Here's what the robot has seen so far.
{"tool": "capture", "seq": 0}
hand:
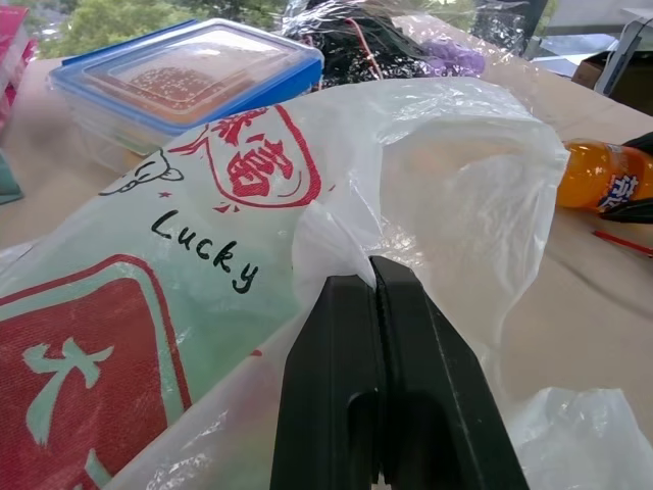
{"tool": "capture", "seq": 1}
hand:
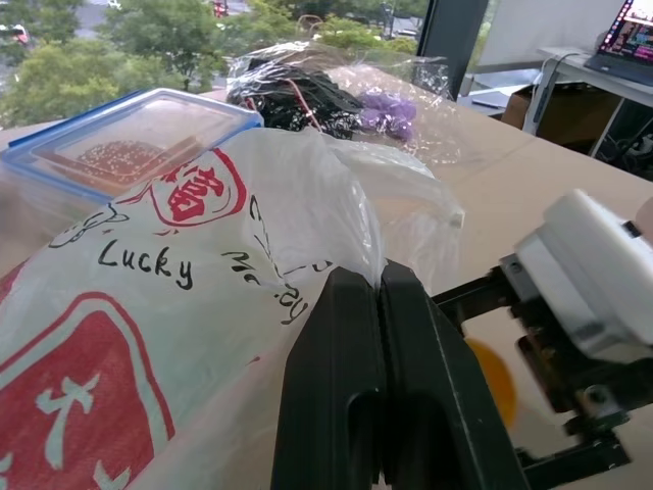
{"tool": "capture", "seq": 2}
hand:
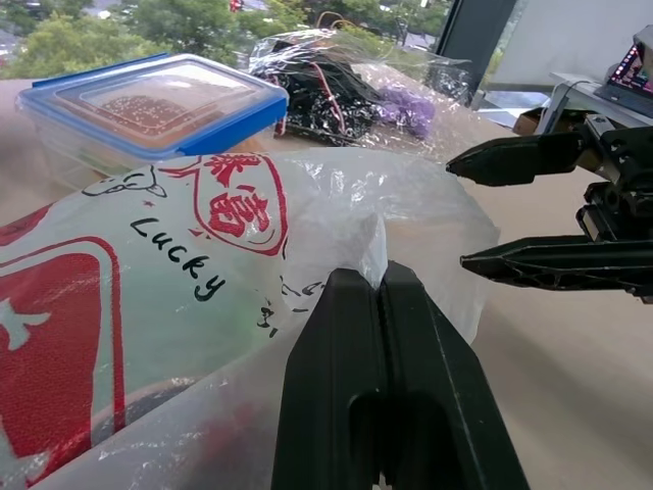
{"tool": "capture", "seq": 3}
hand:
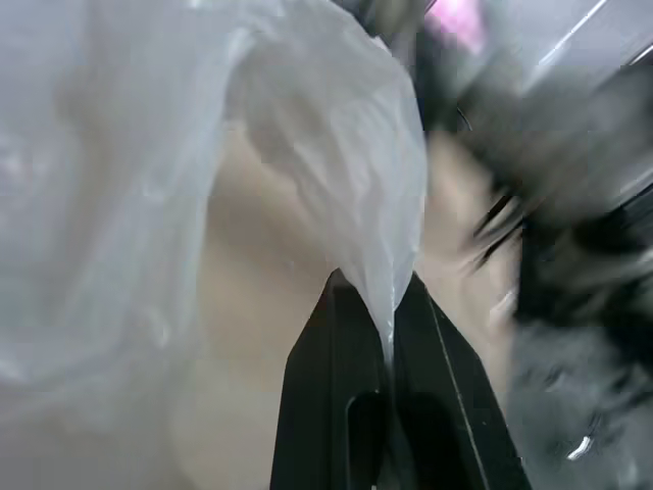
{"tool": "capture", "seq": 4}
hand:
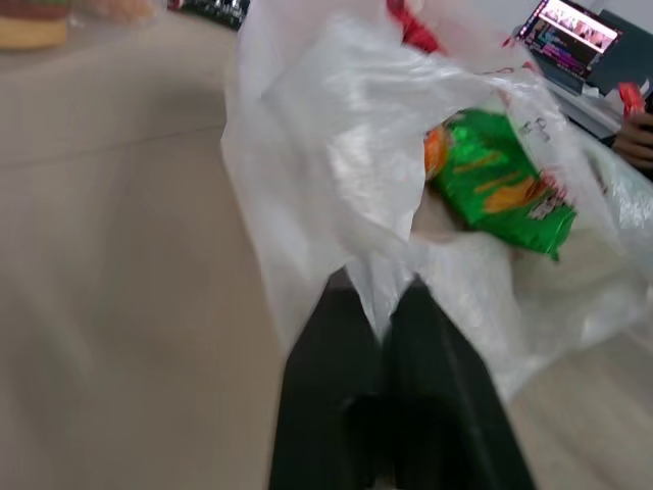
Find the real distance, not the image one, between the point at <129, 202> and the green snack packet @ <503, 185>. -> About 231 mm
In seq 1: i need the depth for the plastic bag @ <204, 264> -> About 125 mm
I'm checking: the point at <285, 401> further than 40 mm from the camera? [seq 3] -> Yes
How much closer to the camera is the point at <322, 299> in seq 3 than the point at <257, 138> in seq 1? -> 81 mm
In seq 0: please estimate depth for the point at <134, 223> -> About 141 mm
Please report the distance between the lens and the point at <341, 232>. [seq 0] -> About 89 mm
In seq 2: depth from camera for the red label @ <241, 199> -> About 148 mm
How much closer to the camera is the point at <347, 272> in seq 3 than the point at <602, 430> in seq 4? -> 136 mm
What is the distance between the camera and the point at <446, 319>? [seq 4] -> About 68 mm
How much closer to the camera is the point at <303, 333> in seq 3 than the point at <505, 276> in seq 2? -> 96 mm
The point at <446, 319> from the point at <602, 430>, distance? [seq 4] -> About 207 mm
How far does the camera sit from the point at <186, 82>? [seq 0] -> About 299 mm
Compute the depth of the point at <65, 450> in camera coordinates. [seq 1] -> About 105 mm
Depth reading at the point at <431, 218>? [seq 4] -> About 287 mm
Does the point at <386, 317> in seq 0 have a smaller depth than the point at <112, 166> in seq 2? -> Yes
